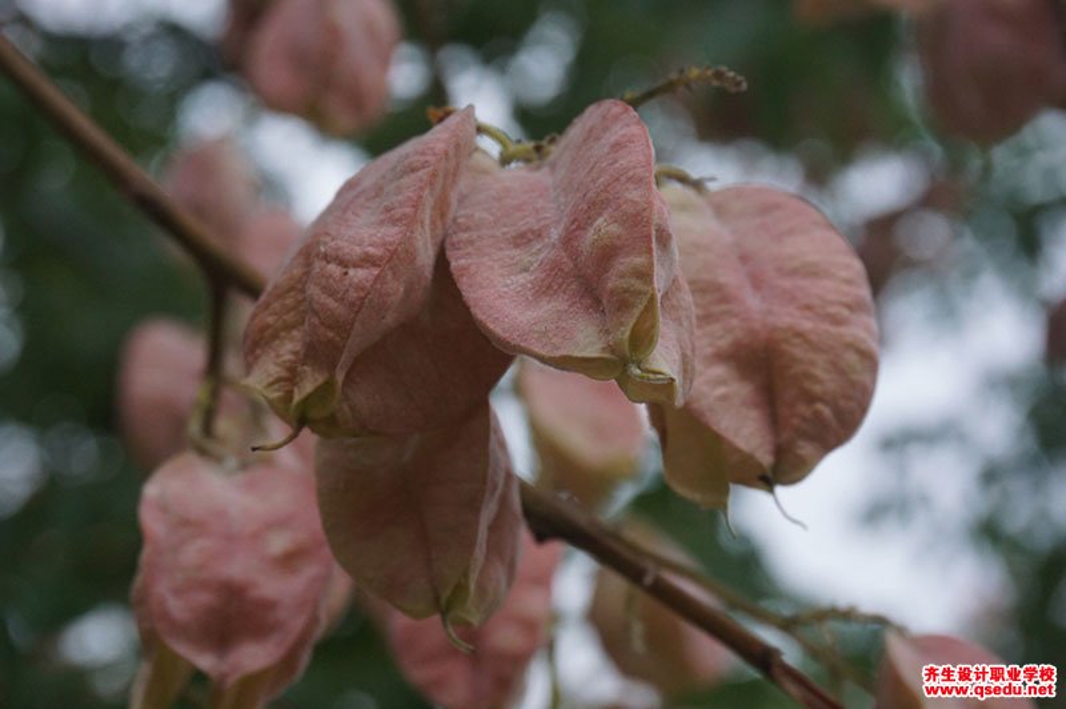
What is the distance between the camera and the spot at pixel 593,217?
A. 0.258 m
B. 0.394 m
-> A
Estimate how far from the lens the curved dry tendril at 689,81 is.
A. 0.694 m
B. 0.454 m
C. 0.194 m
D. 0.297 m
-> D
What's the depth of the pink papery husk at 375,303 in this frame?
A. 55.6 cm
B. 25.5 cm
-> B
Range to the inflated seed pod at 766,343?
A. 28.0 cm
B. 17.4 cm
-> A
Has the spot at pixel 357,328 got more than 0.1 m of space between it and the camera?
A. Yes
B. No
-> A
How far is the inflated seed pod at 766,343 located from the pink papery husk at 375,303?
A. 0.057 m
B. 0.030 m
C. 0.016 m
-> A
